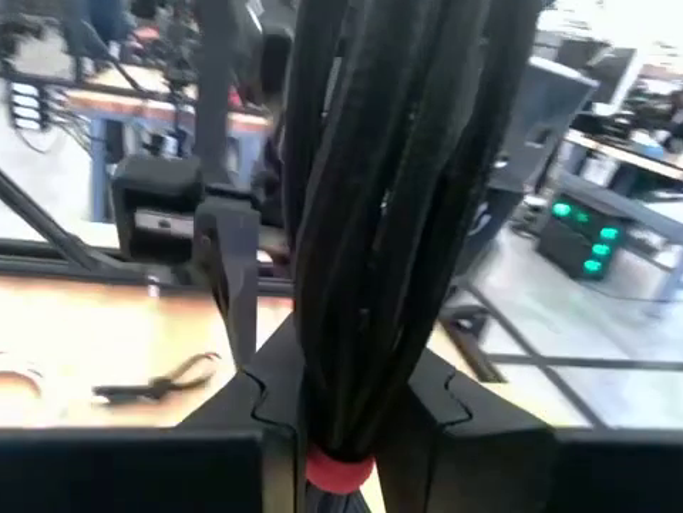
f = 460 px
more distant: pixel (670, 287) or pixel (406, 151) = pixel (670, 287)
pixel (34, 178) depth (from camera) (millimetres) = 2543
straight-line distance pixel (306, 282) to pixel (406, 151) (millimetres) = 24
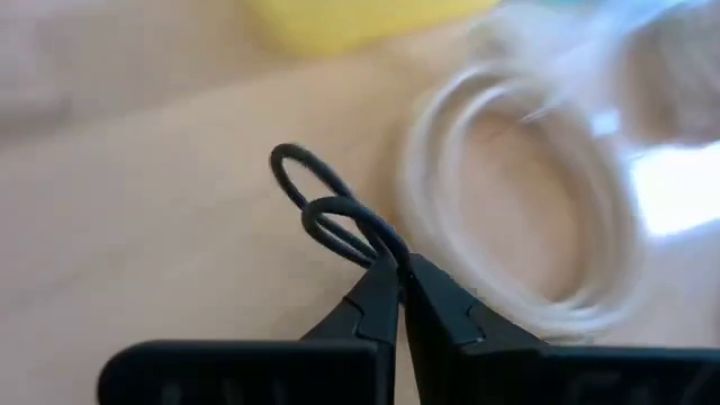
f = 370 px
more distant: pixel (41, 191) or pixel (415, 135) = pixel (415, 135)
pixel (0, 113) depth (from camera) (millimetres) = 123
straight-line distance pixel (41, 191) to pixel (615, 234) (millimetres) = 271
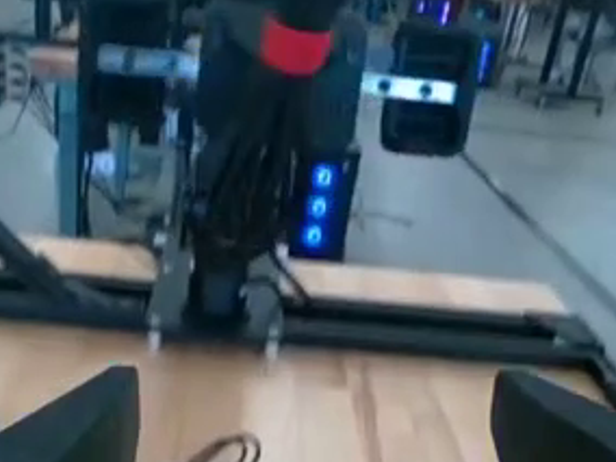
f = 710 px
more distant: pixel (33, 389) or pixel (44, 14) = pixel (44, 14)
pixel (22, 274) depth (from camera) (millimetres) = 610
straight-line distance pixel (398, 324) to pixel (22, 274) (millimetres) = 361
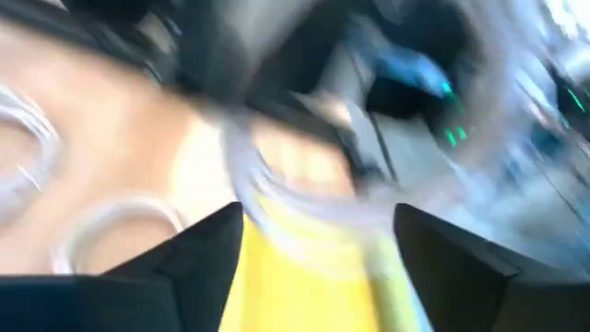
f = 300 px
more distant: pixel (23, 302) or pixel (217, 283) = pixel (217, 283)
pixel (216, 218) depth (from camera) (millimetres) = 88
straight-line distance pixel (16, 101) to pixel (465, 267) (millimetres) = 520
